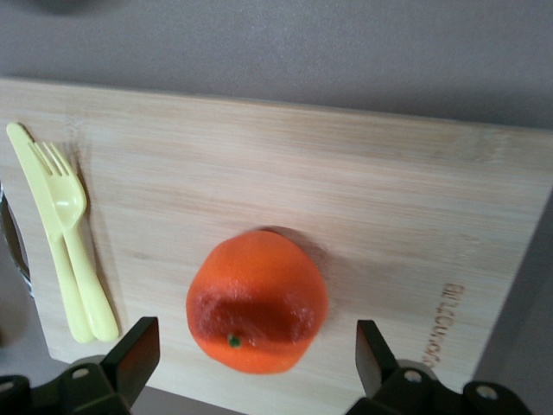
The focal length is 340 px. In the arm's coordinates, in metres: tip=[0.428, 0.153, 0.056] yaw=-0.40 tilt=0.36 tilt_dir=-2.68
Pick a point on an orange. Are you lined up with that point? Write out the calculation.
Orange: at (257, 301)
Going straight down, the gripper lands at: (258, 337)
Error right in the picture ≈ 0.001 m
Error up in the picture ≈ 0.022 m
Picture right, in the arm's axes = (cos(yaw), sin(yaw)) = (cos(-0.40), sin(-0.40)) = (0.921, -0.389)
Picture up, in the arm's axes = (-sin(yaw), cos(yaw)) = (0.389, 0.921)
Move = error right × picture right + error up × picture up = 0.001 × (0.921, -0.389) + 0.022 × (0.389, 0.921) = (0.009, 0.020) m
New position = tip + move = (0.428, 0.153) + (0.009, 0.020) = (0.437, 0.173) m
Length of the move = √(0.009² + 0.020²) = 0.022 m
Lined up (within 0.02 m)? 0.022 ≥ 0.02, so no
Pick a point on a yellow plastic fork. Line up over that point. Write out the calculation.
Yellow plastic fork: at (73, 233)
Going straight down, the gripper lands at: (258, 337)
Error right in the picture ≈ -0.140 m
Error up in the picture ≈ 0.026 m
Picture right, in the arm's axes = (cos(yaw), sin(yaw)) = (cos(-0.40), sin(-0.40)) = (0.921, -0.389)
Picture up, in the arm's axes = (-sin(yaw), cos(yaw)) = (0.389, 0.921)
Move = error right × picture right + error up × picture up = -0.140 × (0.921, -0.389) + 0.026 × (0.389, 0.921) = (-0.119, 0.078) m
New position = tip + move = (0.428, 0.153) + (-0.119, 0.078) = (0.309, 0.231) m
Length of the move = √((-0.119)² + 0.078²) = 0.142 m
Lined up already (within 0.02 m)? 0.142 ≥ 0.02, so no
